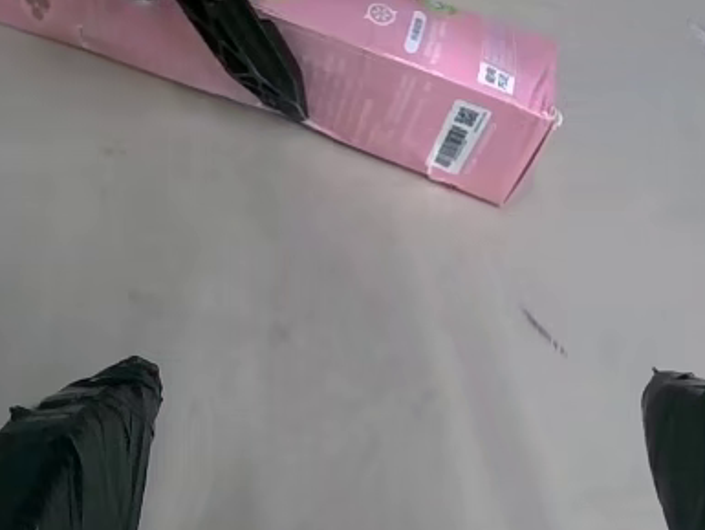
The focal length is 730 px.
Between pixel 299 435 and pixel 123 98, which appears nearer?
pixel 299 435

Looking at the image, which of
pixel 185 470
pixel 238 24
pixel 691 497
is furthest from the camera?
pixel 238 24

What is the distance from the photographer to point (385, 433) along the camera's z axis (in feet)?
0.660

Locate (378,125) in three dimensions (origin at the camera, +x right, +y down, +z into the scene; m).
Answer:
(0.009, -0.051, 0.277)

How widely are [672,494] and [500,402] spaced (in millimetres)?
130

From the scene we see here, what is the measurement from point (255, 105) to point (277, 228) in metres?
0.063

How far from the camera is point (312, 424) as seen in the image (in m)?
0.197

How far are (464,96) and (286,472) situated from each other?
0.483 ft

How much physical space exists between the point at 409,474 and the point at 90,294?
10.4cm

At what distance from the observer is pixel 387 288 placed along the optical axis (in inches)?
9.52

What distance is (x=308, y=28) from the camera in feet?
0.842

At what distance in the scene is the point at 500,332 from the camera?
0.242m

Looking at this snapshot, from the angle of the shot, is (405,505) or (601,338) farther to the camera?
(601,338)

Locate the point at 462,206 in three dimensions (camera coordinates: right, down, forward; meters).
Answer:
(0.042, -0.022, 0.283)

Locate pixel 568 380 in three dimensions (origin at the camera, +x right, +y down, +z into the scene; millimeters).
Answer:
(70, 38, 234)

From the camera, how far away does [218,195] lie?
0.250 m

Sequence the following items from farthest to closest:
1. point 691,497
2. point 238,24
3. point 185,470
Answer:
point 238,24, point 185,470, point 691,497

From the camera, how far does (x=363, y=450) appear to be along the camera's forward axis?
0.195 meters

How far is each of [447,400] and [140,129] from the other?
14.5cm

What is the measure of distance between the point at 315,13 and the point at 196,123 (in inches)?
2.29

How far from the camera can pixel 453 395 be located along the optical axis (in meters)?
0.218

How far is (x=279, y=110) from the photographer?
0.919ft

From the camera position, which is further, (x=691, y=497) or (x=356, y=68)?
(x=356, y=68)
